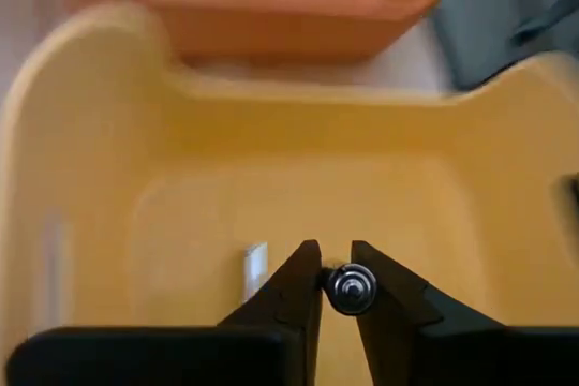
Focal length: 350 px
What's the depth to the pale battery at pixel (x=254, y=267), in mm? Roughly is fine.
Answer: 158
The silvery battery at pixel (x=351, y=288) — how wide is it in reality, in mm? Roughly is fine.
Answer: 12
